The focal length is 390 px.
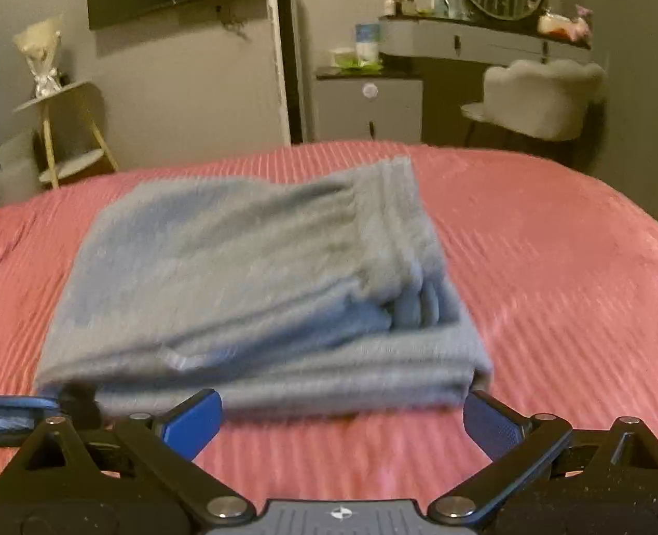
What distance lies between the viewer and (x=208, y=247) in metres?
0.317

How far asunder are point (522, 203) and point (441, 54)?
3.620ft

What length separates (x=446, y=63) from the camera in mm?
1287

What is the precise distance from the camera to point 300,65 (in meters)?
1.493

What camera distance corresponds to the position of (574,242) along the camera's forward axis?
37.2 cm

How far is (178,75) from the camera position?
5.422 ft

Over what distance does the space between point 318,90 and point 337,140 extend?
21.2 cm

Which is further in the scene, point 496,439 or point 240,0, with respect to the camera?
point 240,0

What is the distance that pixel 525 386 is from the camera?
23.6cm

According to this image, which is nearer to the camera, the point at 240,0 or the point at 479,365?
the point at 479,365

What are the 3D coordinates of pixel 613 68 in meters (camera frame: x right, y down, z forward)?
(1.124, -0.841, 1.074)

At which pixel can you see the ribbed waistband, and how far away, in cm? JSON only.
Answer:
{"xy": [403, 221], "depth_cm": 25.9}

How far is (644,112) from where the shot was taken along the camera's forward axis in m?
0.955

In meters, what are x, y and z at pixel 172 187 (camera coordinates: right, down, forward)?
(-0.149, -0.078, 0.340)

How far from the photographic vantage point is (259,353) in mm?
227

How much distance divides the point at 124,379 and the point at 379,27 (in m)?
1.649

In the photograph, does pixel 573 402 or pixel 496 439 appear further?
pixel 573 402

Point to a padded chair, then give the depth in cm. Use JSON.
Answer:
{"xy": [538, 98], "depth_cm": 108.9}

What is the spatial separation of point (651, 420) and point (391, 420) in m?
0.201

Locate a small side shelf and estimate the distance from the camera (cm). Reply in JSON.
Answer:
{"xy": [60, 122], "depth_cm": 162.3}
